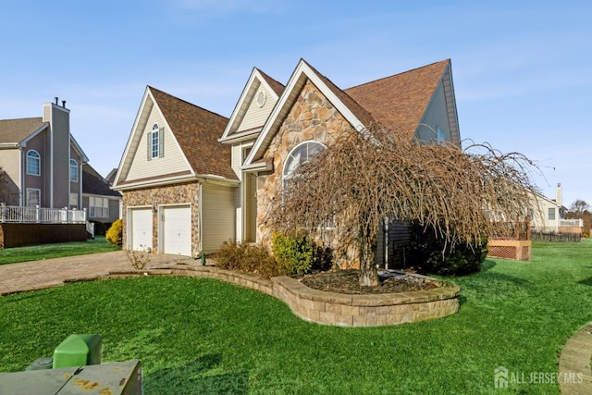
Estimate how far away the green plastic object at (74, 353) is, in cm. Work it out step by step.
Opposite edges: (53, 352), (102, 348)
Real span ~ 25.0 cm
Span in the image = sqrt((102 - 53)**2 + (352 - 348)**2) = 49 px
Focal length ~ 310 px
Depth = focal length * real span / span in the image = 310 * 25.0 / 49 = 158.2 cm
